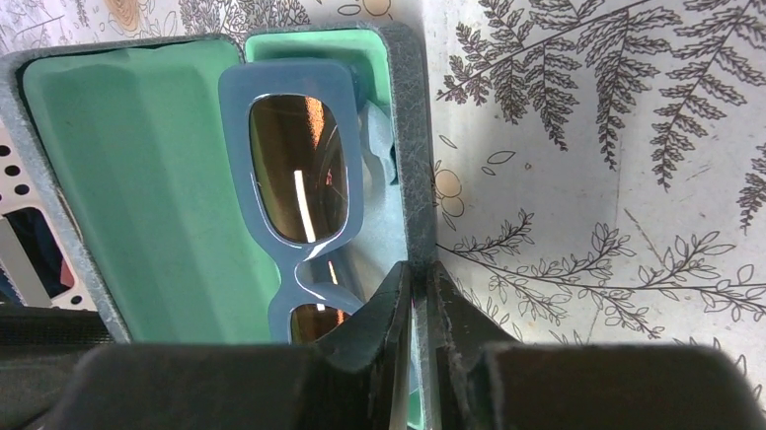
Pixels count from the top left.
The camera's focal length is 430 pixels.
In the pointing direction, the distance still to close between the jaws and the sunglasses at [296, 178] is 0.017 m.
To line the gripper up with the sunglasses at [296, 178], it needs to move 0.040 m left.
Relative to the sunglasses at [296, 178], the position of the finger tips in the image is lower.
